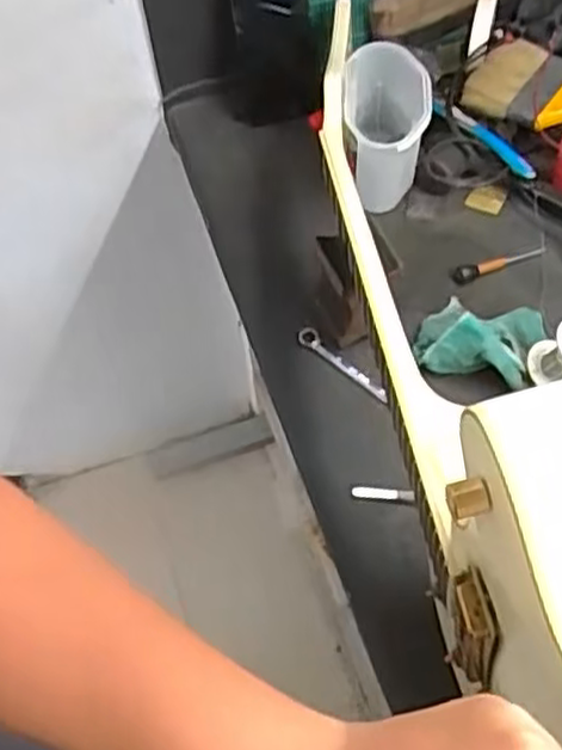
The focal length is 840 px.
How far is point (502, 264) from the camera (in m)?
0.82
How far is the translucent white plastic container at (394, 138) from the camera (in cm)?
84.3
